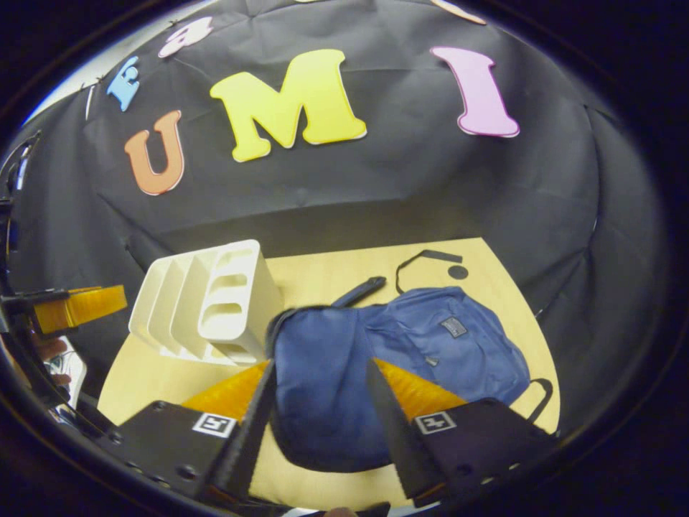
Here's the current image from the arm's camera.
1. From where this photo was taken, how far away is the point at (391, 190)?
Roughly 57.9 cm
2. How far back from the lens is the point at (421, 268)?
Roughly 61.6 cm
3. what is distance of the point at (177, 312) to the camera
Roughly 40.4 cm
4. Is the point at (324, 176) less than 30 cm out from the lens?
No
